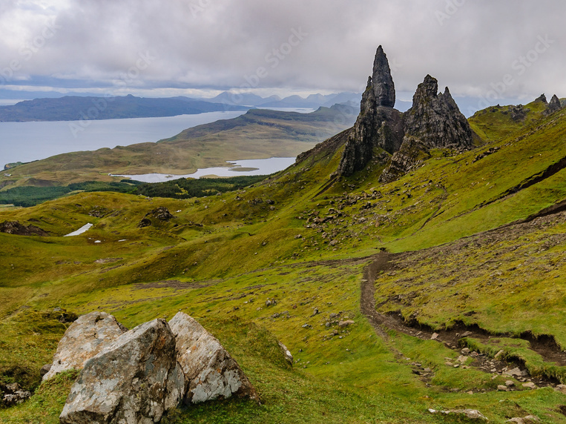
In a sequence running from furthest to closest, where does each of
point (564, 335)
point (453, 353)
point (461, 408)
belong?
1. point (453, 353)
2. point (564, 335)
3. point (461, 408)

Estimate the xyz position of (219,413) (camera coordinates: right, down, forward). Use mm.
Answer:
(-3692, 11978, 19078)

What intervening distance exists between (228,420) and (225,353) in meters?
3.73

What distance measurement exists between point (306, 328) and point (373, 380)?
2113 cm

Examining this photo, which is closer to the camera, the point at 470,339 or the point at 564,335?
the point at 564,335

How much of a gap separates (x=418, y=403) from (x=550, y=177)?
252ft

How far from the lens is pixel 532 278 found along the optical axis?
3896cm

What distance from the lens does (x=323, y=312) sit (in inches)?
2274

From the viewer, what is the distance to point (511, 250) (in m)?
52.7

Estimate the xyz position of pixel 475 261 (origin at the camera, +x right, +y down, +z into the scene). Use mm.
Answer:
(34990, 9053, 55277)

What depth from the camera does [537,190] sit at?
235 ft

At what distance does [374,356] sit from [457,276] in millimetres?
22352

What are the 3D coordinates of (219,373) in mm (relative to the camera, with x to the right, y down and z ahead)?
(-3844, 10127, 20163)

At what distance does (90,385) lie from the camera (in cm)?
1676

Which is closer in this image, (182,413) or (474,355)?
(182,413)

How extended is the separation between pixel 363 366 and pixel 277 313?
29.7 meters

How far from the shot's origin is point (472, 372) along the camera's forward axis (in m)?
29.6

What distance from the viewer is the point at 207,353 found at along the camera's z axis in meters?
20.9

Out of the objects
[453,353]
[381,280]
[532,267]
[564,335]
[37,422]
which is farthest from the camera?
[381,280]

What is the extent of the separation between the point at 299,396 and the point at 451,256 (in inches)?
2051

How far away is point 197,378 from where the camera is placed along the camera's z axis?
20.0 m

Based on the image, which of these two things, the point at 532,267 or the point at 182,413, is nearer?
the point at 182,413

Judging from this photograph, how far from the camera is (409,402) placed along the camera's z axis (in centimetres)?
2607
